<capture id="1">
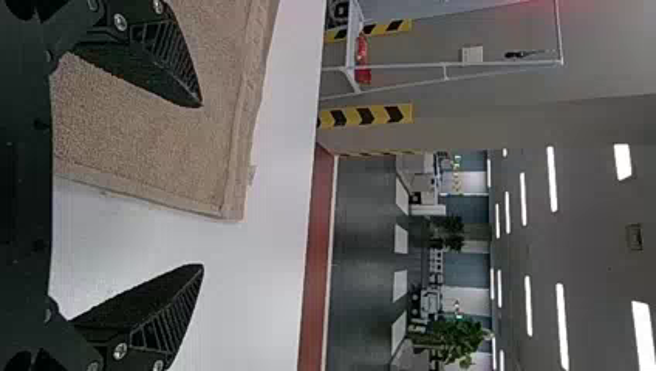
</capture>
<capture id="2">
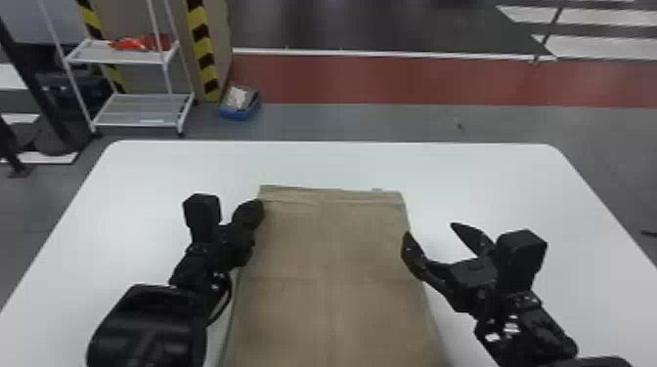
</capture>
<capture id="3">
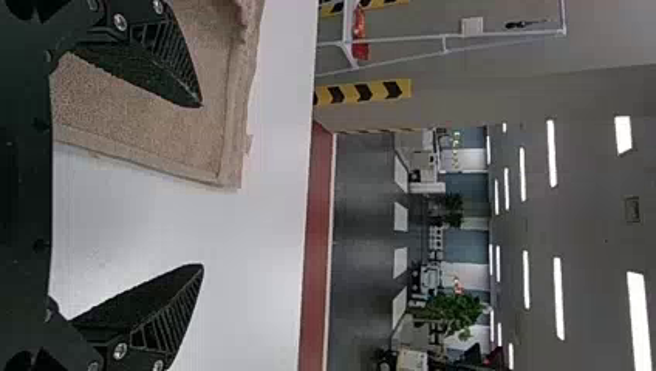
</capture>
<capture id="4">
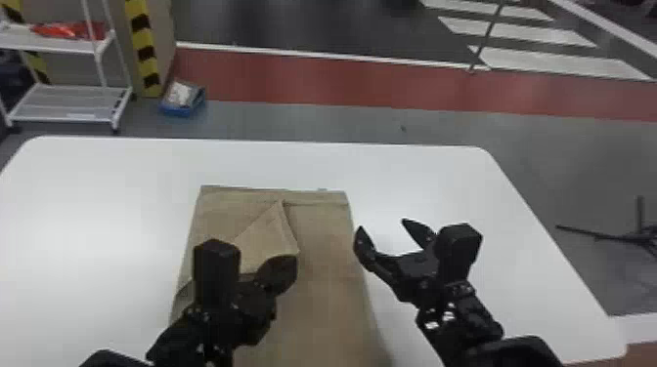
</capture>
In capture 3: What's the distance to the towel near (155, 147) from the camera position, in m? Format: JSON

{"value_m": 0.26}

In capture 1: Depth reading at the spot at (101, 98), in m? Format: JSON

{"value_m": 0.22}

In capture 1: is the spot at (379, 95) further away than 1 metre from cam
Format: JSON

{"value": true}

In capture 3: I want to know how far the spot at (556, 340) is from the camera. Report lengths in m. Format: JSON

{"value_m": 5.49}

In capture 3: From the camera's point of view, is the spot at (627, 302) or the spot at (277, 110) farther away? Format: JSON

{"value": "spot at (627, 302)"}

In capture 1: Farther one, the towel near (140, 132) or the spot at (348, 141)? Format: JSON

{"value": "spot at (348, 141)"}

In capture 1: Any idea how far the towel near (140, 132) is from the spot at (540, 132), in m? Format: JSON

{"value_m": 2.53}

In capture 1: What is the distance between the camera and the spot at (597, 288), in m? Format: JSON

{"value_m": 3.97}

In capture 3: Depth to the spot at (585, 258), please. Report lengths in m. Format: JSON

{"value_m": 4.33}

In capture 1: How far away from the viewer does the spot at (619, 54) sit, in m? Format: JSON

{"value_m": 1.78}

